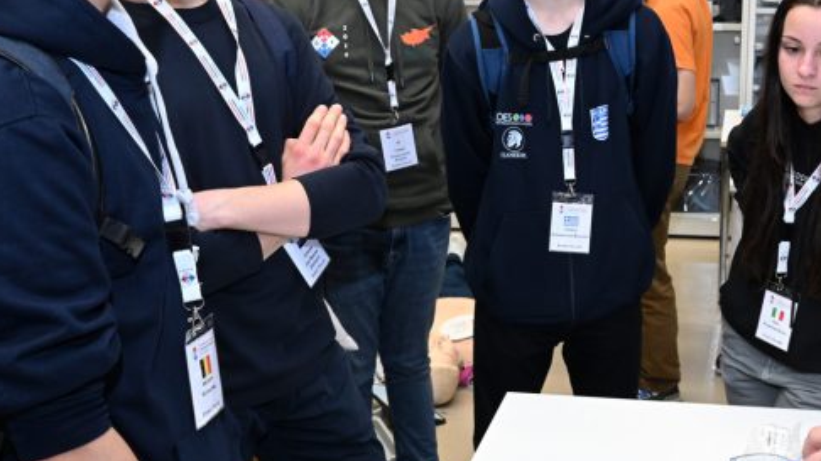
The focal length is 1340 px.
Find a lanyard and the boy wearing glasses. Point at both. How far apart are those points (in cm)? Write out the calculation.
Lanyard: at (164, 132), depth ≈ 144.4 cm
Boy wearing glasses: at (396, 112), depth ≈ 294.8 cm
Offset in the image plane ≈ 18.6 cm
Depth offset = 294.8 - 144.4 = 150.4 cm
Distance = √(offset in the image plane² + depth offset²) = √(18.6² + 150.4²) = 151.5 cm
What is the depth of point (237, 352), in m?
1.706
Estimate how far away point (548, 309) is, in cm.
248.8
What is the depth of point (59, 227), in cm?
121.1
